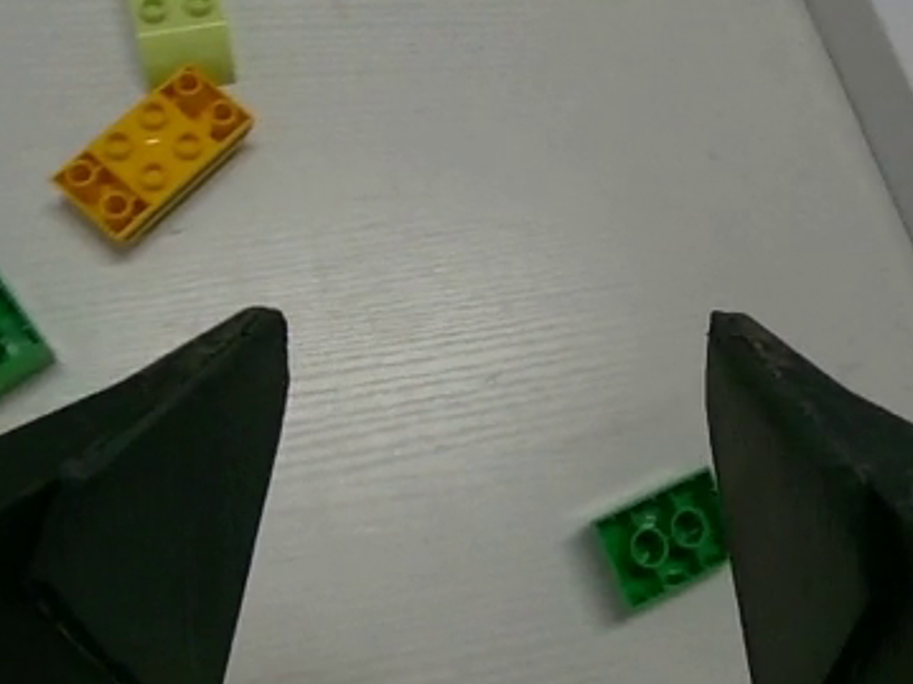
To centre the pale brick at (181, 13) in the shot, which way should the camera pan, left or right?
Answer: Left.
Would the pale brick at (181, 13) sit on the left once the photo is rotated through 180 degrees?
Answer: No.
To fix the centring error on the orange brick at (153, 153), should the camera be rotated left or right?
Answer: Left.
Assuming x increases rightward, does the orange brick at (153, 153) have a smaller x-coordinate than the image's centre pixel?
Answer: Yes.
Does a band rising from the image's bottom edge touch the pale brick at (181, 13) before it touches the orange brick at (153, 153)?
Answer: No.
